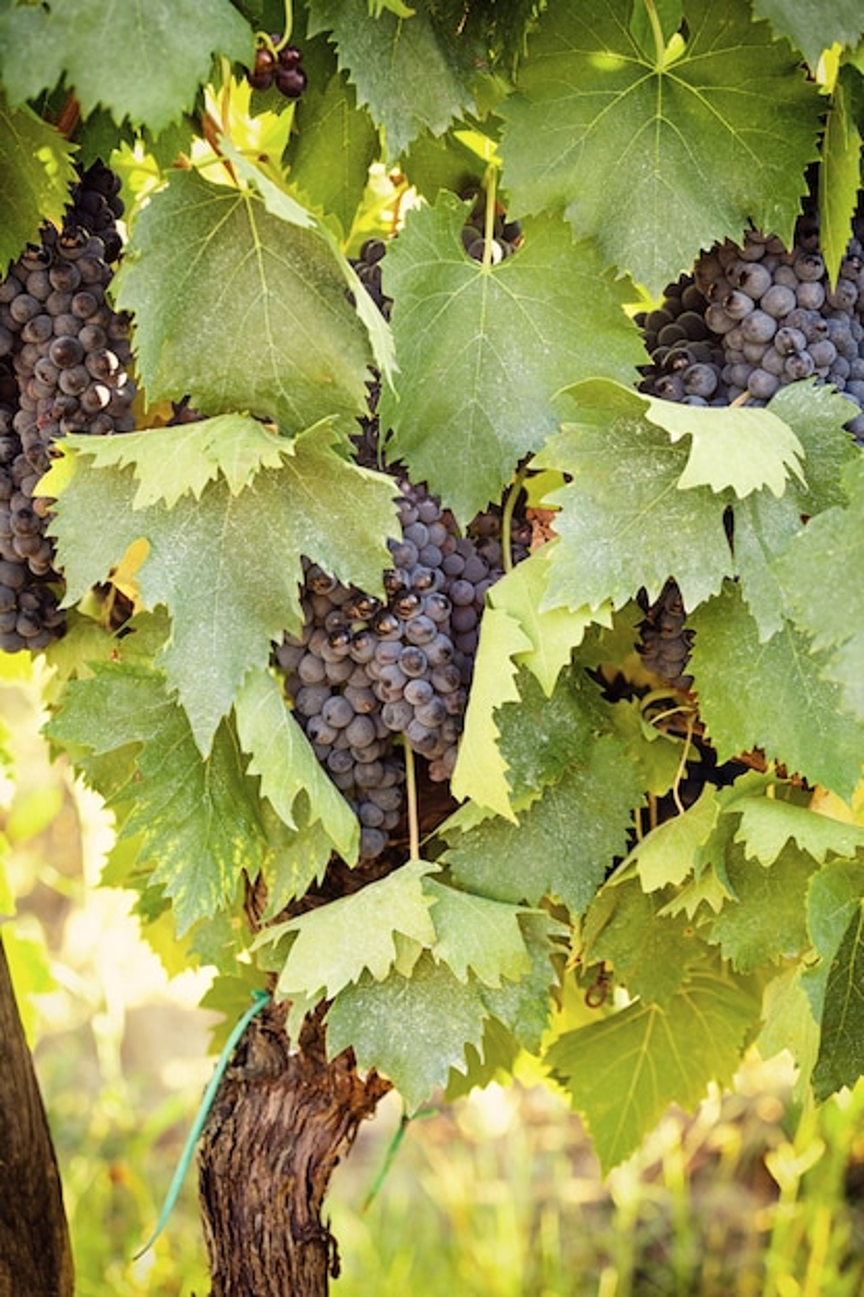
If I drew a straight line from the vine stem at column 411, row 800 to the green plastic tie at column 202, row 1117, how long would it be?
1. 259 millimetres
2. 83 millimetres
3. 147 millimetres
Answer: 1
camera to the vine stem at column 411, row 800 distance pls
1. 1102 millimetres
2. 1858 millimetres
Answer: 1
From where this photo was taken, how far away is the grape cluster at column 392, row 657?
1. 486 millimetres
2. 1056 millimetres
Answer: 2
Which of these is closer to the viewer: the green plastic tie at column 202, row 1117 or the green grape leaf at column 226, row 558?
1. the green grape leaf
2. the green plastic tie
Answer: 1
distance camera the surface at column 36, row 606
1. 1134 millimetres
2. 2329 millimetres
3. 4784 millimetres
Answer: 1
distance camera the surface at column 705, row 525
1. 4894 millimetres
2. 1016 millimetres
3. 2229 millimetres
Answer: 2
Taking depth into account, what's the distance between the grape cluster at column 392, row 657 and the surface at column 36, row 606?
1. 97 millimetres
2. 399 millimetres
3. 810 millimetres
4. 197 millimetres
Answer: 4
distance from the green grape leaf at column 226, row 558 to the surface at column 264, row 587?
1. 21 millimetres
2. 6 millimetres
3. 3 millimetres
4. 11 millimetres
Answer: 1
